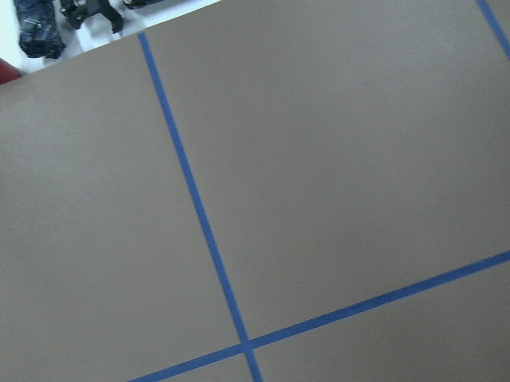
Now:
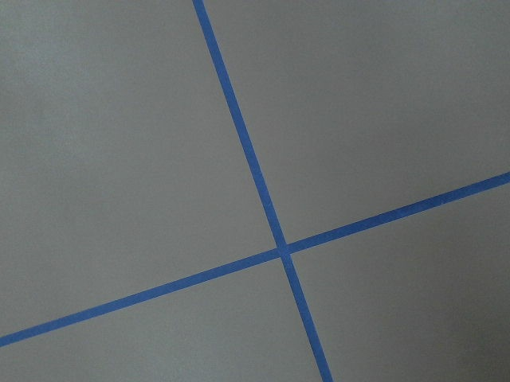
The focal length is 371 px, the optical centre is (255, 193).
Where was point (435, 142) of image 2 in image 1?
[377, 246]
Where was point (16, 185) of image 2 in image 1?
[8, 283]
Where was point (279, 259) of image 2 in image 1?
[242, 354]
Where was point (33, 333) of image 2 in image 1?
out of view
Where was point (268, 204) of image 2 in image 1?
[232, 303]
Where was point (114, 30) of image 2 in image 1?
[103, 150]
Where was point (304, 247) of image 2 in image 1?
[265, 342]
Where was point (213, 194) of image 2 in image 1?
[183, 293]
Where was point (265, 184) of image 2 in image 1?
[229, 283]
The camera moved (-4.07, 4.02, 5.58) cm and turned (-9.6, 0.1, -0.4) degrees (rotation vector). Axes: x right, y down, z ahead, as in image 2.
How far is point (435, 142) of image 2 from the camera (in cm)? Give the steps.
Match in image 1: (377, 246)
Lens distortion: small
Without the rotation = (377, 246) rotated by (9.6, -0.1, 0.4) degrees = (375, 184)
Parallax in x = 375 - 435 = -60 px
Pixels from centre = 375 - 255 = 120 px
Depth = (focal length * move right - pixels from centre * move ahead) / parallax = (371 * (-4.07) - 120 * 5.58) / (-60) = (-1509.97 - 669.6) / (-60) = -2179.57 / (-60) = 36.3 cm
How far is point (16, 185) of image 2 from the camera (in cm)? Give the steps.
Match in image 1: (8, 283)
Lens distortion: small
Without the rotation = (8, 283) rotated by (9.6, -0.1, 0.4) degrees = (13, 218)
Parallax in y = 218 - 185 = 33 px
Pixels from centre = 218 - 193 = 25 px
Depth = (focal length * move down - pixels from centre * move ahead) / parallax = (371 * 4.02 - 25 * 5.58) / 33 = (1491.42 - 139.5) / 33 = 1351.92 / 33 = 41.0 cm
